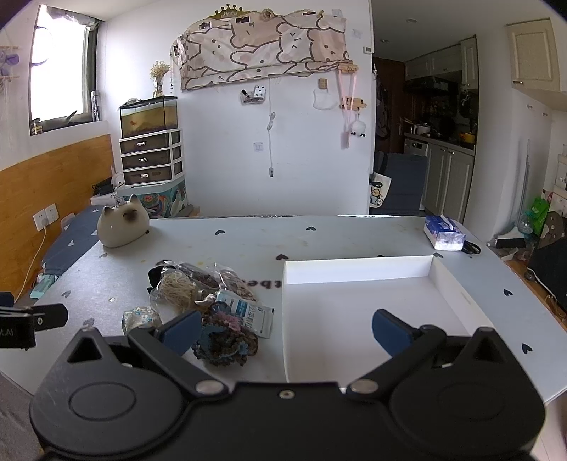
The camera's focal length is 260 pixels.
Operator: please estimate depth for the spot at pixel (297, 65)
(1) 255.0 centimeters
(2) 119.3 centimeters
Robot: (2)
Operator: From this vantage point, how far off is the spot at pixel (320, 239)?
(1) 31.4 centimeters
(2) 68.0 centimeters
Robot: (2)
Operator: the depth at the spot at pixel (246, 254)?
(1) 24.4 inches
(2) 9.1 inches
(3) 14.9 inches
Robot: (1)
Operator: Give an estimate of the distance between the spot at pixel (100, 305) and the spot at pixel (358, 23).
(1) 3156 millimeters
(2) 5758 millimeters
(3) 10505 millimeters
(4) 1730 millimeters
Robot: (4)
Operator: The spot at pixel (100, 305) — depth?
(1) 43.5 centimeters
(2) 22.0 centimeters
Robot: (1)
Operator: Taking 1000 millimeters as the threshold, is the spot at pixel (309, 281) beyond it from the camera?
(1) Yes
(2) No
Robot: (2)
